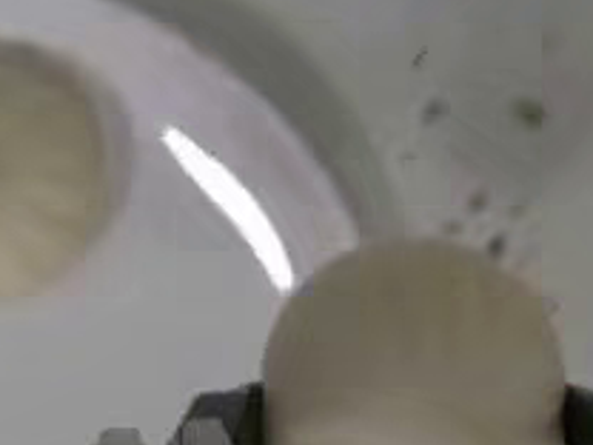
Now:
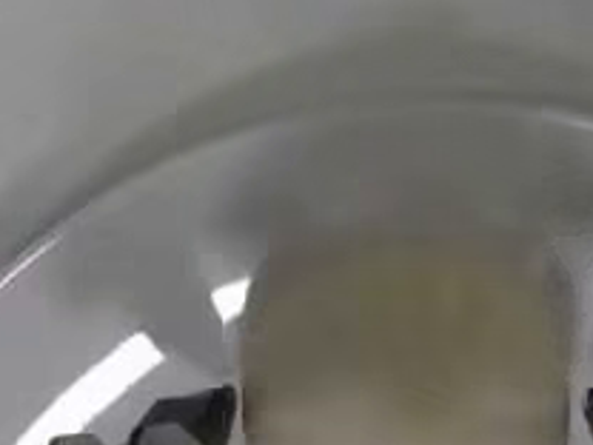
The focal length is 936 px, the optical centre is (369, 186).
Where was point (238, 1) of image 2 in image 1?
out of view
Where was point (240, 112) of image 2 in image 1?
out of view
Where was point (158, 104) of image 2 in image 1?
out of view
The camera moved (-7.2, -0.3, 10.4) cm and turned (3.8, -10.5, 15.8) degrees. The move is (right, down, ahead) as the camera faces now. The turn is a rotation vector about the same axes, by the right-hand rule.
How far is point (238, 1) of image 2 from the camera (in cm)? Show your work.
Match in image 1: out of view, so can't triangulate
Depth by eye ~ 25.2 cm
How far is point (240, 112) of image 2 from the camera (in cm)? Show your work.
Match in image 1: out of view, so can't triangulate
Depth by eye ~ 25.1 cm
